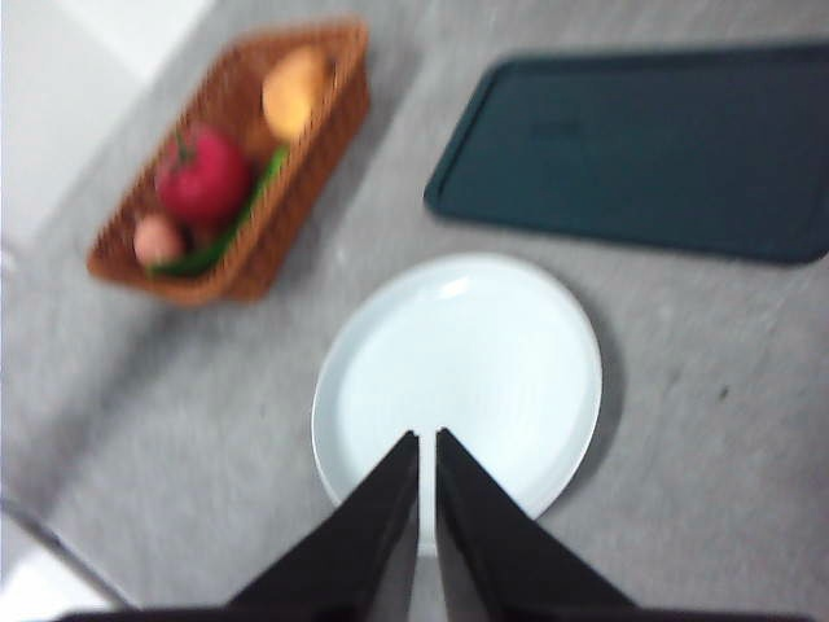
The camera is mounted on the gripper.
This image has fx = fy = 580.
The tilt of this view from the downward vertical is 39 deg.
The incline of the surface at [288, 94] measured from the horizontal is 28 deg.
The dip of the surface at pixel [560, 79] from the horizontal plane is 1 deg.
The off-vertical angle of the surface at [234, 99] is 4 deg.
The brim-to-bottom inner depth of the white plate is 0.015 m.
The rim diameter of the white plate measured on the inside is 0.175 m.
